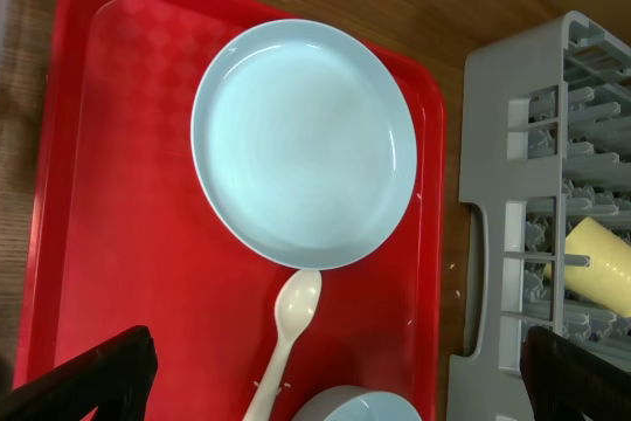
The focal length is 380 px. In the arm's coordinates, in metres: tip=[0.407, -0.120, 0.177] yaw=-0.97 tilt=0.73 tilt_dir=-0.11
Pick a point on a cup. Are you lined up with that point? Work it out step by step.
Cup: at (619, 282)
Spot straight below the gripper: (201, 277)
Offset right in the picture ≈ 0.346 m
Offset up in the picture ≈ -0.012 m
Picture right, in the arm's axes = (cos(yaw), sin(yaw)) = (cos(-0.97), sin(-0.97)) = (0.565, -0.825)
Picture up, in the arm's axes = (-sin(yaw), cos(yaw)) = (0.825, 0.565)
Move = offset right * picture right + offset up * picture up = 0.346 * (0.565, -0.825) + (-0.012) * (0.825, 0.565) = (0.186, -0.292) m
Goal = tip + move = (0.407, -0.120) + (0.186, -0.292) = (0.593, -0.412) m
Distance to move = sqrt(0.186^2 + (-0.292)^2) = 0.346 m
Lined up (within 0.02 m)? 0.346 >= 0.02, so no
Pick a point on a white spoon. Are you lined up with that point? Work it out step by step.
White spoon: at (298, 297)
Spot straight below the gripper: (201, 277)
Offset right in the picture ≈ 0.067 m
Offset up in the picture ≈ -0.017 m
Picture right, in the arm's axes = (cos(yaw), sin(yaw)) = (cos(-0.97), sin(-0.97)) = (0.565, -0.825)
Picture up, in the arm's axes = (-sin(yaw), cos(yaw)) = (0.825, 0.565)
Move = offset right * picture right + offset up * picture up = 0.067 * (0.565, -0.825) + (-0.017) * (0.825, 0.565) = (0.024, -0.065) m
Goal = tip + move = (0.407, -0.120) + (0.024, -0.065) = (0.431, -0.185) m
Distance to move = sqrt(0.024^2 + (-0.065)^2) = 0.069 m
Lined up (within 0.02 m)? 0.069 >= 0.02, so no
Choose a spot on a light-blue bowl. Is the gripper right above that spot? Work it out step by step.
Light-blue bowl: at (303, 140)
Spot straight below the gripper: (201, 277)
Offset right in the picture ≈ 0.071 m
Offset up in the picture ≈ 0.103 m
Picture right, in the arm's axes = (cos(yaw), sin(yaw)) = (cos(-0.97), sin(-0.97)) = (0.565, -0.825)
Picture up, in the arm's axes = (-sin(yaw), cos(yaw)) = (0.825, 0.565)
Move = offset right * picture right + offset up * picture up = 0.071 * (0.565, -0.825) + 0.103 * (0.825, 0.565) = (0.125, 0.000) m
Goal = tip + move = (0.407, -0.120) + (0.125, 0.000) = (0.532, -0.120) m
Distance to move = sqrt(0.125^2 + 0.000^2) = 0.125 m
Lined up (within 0.02 m)? 0.125 >= 0.02, so no
